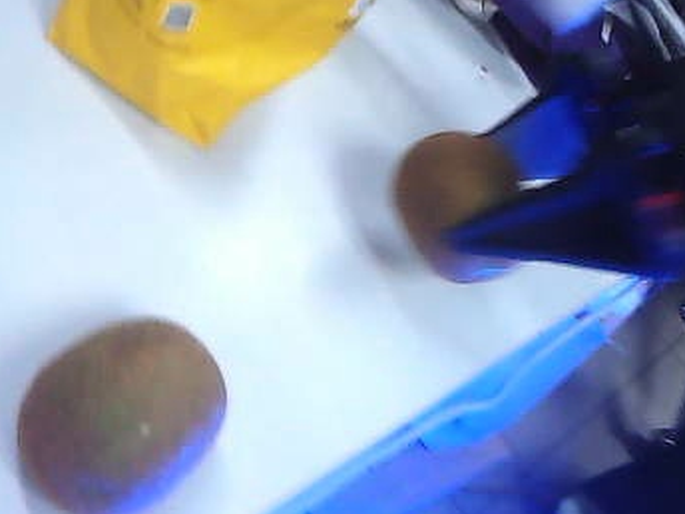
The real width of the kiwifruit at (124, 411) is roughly 68 millimetres.
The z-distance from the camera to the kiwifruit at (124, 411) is 284 millimetres.
